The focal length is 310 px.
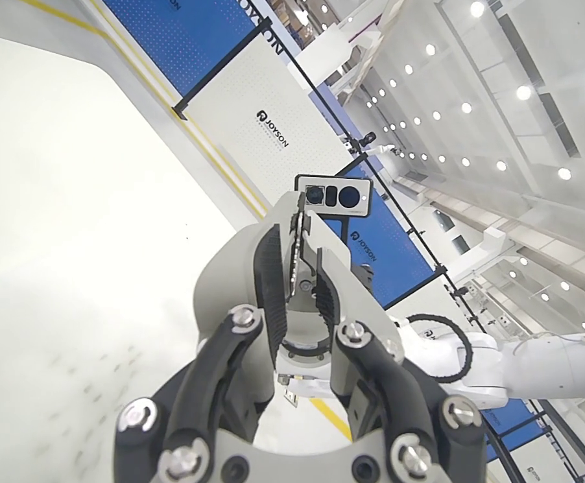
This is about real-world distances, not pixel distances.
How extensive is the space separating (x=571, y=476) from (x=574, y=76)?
736.3 cm

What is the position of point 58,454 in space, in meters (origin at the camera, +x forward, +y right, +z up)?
(0.183, -0.147, -0.133)

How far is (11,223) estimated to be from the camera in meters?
0.25

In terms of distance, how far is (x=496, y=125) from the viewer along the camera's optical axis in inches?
310.10

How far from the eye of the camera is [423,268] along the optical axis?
3105 millimetres

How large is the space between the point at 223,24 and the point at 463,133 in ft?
27.94

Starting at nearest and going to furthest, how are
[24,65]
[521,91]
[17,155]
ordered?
[17,155]
[24,65]
[521,91]

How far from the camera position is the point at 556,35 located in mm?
5422

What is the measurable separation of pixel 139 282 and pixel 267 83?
2.83 metres

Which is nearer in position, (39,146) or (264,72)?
(39,146)

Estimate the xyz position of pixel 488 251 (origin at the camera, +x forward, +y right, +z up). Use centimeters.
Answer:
(730.2, 481.4, -23.0)

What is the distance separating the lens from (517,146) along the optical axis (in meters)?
7.82

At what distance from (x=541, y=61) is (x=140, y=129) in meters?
8.46

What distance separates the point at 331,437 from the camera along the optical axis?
1841mm

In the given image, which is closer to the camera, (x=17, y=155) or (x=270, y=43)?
(x=17, y=155)

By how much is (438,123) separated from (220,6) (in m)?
8.51

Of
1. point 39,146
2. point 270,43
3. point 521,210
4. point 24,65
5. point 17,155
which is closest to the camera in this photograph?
point 17,155

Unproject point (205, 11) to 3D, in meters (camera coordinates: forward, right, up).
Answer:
(2.603, -0.714, 1.896)

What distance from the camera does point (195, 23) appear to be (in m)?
2.64

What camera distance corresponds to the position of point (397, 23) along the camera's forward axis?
8677mm

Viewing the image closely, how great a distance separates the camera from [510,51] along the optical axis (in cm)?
646.1

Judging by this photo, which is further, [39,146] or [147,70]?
[147,70]

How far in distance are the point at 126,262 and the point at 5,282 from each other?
0.394ft
